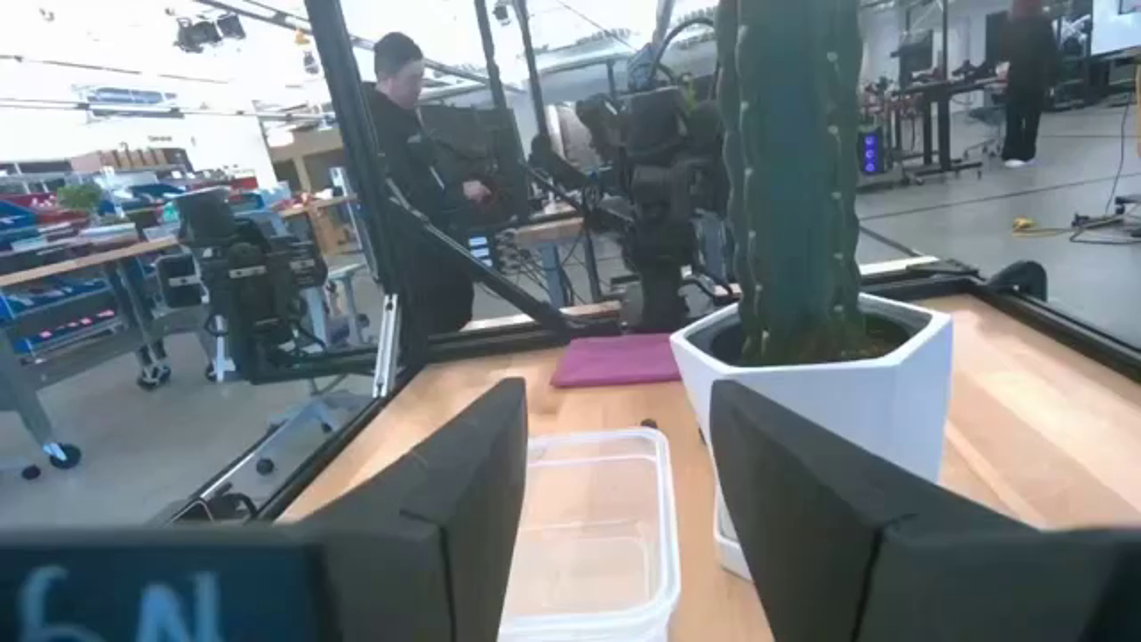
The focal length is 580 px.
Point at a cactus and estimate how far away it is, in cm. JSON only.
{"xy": [790, 50], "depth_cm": 25.3}
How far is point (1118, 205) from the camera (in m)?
3.456
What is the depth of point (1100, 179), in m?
3.968
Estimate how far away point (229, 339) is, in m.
0.781
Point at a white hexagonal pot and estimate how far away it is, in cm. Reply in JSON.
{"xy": [874, 400], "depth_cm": 26.2}
